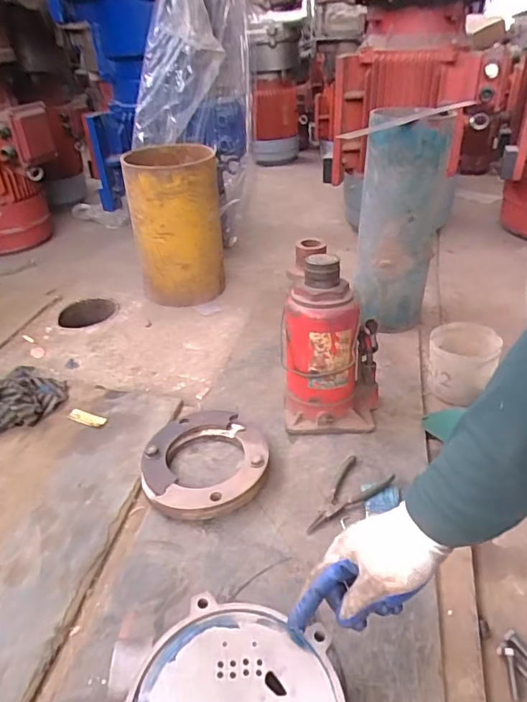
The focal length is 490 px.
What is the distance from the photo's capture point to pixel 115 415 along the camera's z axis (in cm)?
86.4

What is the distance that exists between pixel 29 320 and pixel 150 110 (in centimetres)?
61.2

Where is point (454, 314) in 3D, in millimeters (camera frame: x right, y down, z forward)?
(442, -85, 1122)

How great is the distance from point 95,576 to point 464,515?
0.464 m

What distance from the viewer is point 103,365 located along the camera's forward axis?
102.7cm

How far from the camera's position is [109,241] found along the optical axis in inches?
62.36

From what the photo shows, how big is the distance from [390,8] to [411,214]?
2.400 feet

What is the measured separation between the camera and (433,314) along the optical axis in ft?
3.762

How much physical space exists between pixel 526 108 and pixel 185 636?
4.850ft

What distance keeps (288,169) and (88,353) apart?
1535 millimetres

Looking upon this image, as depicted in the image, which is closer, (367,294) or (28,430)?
(28,430)

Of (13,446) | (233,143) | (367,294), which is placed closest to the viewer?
(13,446)

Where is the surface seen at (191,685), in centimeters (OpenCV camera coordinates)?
(-6.7, 31.1, 45.1)

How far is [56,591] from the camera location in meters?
0.593

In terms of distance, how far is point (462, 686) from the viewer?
505 mm

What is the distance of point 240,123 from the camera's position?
1.310m

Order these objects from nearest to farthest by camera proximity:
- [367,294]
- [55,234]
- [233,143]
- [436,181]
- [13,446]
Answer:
[13,446], [436,181], [367,294], [233,143], [55,234]

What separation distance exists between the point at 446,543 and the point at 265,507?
0.303 meters

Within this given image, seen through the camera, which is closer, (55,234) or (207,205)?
(207,205)

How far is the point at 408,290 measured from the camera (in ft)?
3.326

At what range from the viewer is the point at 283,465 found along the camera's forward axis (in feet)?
2.457

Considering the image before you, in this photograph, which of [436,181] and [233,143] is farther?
[233,143]

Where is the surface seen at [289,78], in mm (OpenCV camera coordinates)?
(119, -1235, 2202)
